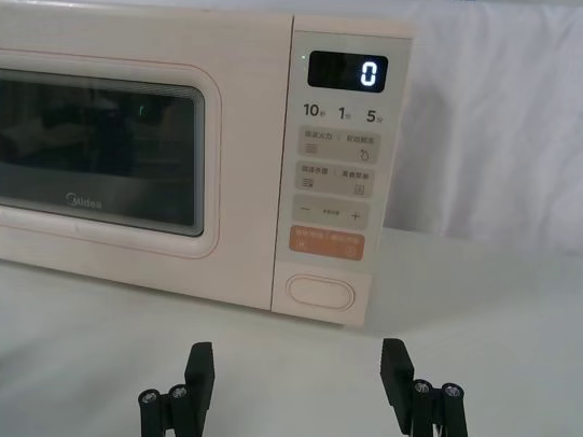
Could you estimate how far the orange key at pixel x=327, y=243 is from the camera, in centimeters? About 33.7 cm
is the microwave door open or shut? shut
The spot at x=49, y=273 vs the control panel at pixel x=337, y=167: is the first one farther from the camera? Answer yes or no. Yes
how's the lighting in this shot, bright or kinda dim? kinda dim and soft
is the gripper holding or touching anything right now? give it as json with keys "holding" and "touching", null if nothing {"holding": null, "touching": null}
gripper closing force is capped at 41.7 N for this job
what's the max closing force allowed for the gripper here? the closing force is capped at 41.7 N.
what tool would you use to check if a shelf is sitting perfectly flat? a spirit level
